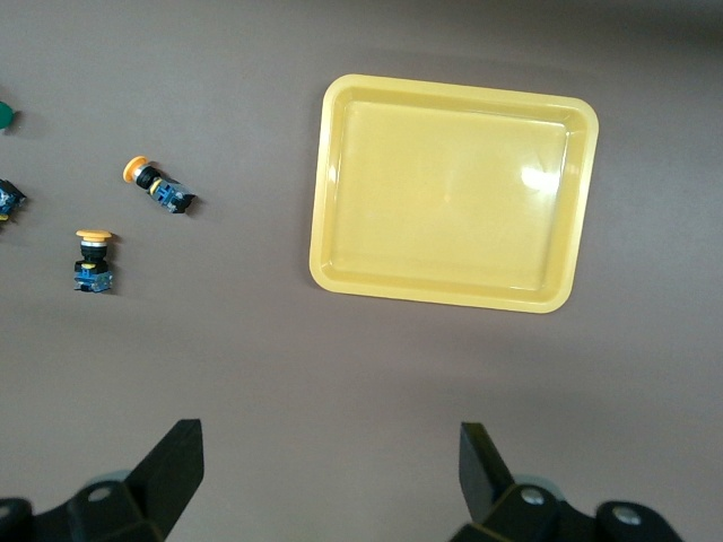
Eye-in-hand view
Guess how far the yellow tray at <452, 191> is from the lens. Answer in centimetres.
56.1 cm

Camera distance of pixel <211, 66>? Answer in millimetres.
545 mm

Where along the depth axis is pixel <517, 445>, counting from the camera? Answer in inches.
23.6 in

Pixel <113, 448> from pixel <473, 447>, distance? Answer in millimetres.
653 mm

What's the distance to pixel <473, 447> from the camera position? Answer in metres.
0.129 m

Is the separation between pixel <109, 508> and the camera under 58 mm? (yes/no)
no

